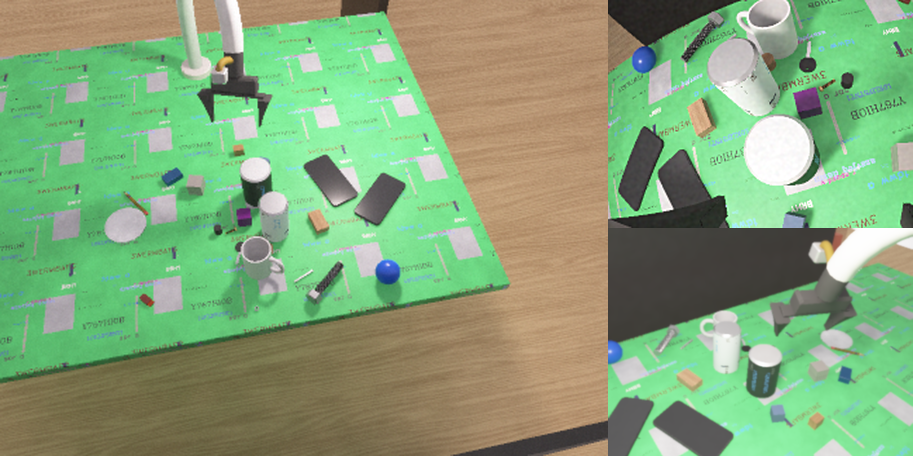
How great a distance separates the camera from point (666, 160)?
398 millimetres

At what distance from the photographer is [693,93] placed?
41.9 cm

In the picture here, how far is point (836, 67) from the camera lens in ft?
1.152

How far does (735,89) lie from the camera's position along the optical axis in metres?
0.265

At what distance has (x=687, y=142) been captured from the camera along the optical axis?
0.394 metres

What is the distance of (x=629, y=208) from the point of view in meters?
0.402

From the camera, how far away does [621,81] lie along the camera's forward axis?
50.9 cm

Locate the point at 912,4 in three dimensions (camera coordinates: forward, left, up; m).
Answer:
(0.347, -0.277, 0.227)

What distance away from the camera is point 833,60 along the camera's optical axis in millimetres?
357

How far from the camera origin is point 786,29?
1.063ft
